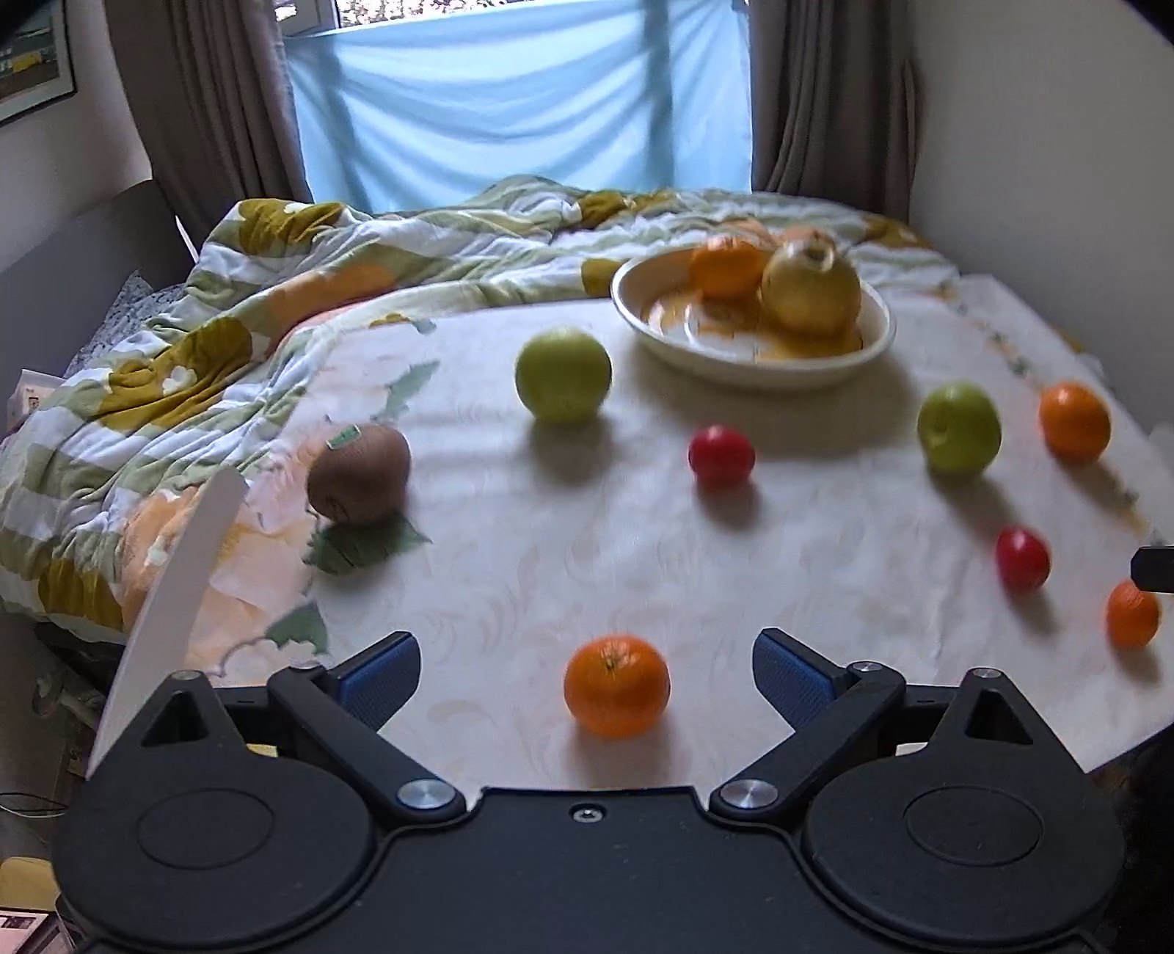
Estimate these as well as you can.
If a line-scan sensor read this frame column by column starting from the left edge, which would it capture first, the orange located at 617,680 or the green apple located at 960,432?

the orange

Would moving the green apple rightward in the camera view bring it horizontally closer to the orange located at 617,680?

no

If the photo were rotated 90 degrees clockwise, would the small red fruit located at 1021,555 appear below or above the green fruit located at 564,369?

below

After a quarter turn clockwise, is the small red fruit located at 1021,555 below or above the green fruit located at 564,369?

below

